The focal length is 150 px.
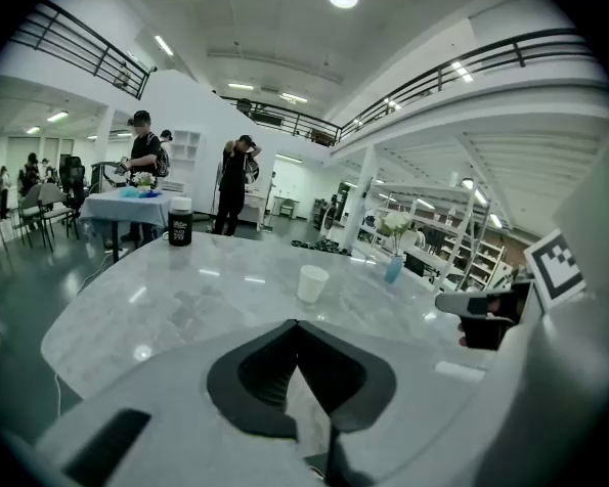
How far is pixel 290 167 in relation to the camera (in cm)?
501.2

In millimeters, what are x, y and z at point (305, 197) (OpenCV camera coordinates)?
(43, -1671, 5517)

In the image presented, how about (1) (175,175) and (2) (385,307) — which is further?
(1) (175,175)

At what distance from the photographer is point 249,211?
125.84 inches

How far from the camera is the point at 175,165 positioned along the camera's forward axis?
2506 millimetres

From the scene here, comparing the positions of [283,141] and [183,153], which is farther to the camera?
[283,141]

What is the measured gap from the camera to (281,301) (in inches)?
13.80

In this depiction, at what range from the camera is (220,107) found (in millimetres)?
2461

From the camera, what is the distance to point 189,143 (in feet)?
8.091

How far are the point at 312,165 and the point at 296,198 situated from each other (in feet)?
4.468

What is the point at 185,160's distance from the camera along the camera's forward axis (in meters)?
2.551

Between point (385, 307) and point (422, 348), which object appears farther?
point (385, 307)

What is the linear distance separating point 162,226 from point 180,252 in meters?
0.760

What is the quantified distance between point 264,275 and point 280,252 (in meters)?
0.208

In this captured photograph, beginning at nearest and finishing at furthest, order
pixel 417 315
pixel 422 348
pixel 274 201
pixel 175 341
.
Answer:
pixel 175 341, pixel 422 348, pixel 417 315, pixel 274 201

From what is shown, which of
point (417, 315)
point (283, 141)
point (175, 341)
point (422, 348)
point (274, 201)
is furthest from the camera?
point (274, 201)

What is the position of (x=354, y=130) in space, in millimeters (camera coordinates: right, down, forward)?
(1507, -3340, 3874)

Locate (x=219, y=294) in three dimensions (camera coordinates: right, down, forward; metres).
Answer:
(-0.189, 0.114, 0.307)

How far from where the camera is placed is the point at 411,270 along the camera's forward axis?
2432mm

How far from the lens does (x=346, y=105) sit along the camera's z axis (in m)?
4.076

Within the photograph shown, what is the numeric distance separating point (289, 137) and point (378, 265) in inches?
193.00

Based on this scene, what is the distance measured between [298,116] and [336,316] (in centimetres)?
575.9

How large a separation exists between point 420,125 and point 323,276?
2643 mm
